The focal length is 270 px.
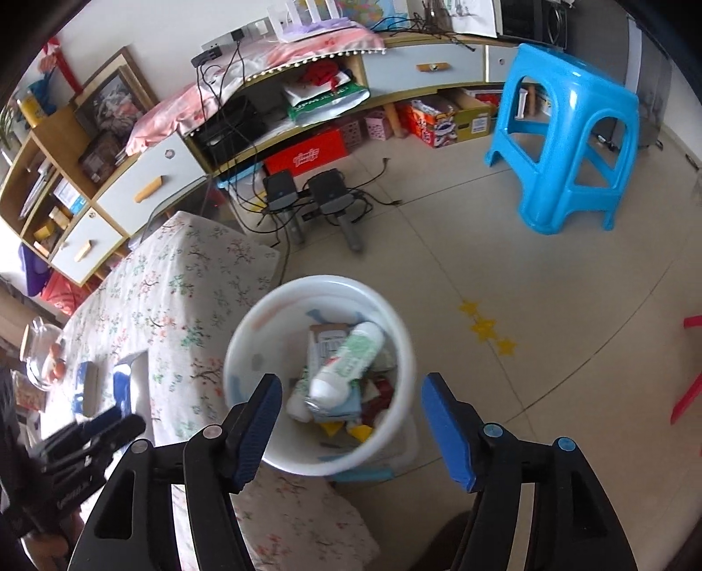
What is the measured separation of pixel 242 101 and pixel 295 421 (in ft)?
2.773

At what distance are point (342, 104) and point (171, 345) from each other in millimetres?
758

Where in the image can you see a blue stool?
(570,131)

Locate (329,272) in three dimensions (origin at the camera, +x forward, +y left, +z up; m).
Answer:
(0.660, 0.057, 0.089)

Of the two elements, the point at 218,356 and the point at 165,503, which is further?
the point at 218,356

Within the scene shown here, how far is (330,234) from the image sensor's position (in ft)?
2.344

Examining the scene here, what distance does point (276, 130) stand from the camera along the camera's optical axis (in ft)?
2.209

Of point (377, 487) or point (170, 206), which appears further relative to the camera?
point (170, 206)

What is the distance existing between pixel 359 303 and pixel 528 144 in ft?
3.174

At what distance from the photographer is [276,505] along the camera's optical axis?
208 mm

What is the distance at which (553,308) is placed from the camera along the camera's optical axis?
492mm

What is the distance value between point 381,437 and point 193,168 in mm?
836

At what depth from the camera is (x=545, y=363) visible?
1.477ft

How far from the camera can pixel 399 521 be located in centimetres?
38.8

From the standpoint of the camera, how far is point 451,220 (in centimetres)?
65.2

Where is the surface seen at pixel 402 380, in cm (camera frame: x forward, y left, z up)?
(20.6, -3.9, -5.6)

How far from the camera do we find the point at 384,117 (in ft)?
2.590
